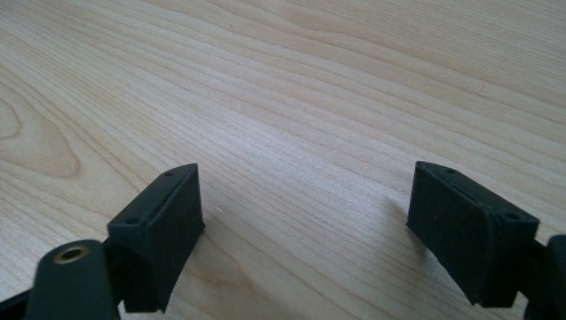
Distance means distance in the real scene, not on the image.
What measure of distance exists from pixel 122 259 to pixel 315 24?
152 millimetres

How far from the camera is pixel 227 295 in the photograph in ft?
0.314

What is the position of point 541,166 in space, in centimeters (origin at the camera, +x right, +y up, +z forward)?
(10.7, -0.3, 11.9)

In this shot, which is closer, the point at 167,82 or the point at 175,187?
the point at 175,187

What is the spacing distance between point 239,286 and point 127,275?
44mm

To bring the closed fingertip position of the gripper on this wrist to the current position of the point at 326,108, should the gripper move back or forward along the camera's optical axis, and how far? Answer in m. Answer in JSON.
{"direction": "forward", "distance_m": 0.022}

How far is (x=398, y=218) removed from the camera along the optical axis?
10.9 centimetres

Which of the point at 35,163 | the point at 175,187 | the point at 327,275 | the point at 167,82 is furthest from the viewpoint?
the point at 167,82

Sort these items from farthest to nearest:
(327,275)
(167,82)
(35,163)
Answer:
(167,82) → (35,163) → (327,275)

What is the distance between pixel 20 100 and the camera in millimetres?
137

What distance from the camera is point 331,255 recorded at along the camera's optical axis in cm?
10.2

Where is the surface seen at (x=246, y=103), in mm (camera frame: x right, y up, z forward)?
(-17, 26, 136)

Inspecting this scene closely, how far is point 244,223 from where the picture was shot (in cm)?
10.8

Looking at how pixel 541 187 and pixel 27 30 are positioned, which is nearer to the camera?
pixel 541 187

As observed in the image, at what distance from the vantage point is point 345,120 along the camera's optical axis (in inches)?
5.15

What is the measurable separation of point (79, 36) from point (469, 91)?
20.7cm

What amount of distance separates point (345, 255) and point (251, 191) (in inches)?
1.65

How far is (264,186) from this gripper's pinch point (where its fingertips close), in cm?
1.6

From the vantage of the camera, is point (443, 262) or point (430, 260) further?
point (430, 260)

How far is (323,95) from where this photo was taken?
138 millimetres

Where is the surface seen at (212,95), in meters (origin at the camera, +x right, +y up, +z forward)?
(-0.033, 0.031, 0.138)

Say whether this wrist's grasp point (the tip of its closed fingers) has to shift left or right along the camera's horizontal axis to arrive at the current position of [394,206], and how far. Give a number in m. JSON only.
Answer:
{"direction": "right", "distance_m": 0.034}

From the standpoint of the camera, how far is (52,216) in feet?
0.356

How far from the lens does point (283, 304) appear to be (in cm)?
9.4

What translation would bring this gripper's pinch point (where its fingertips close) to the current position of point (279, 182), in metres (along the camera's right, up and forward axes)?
(-0.010, -0.002, 0.004)

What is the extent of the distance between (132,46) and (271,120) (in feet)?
0.297

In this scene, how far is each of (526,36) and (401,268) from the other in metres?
0.153
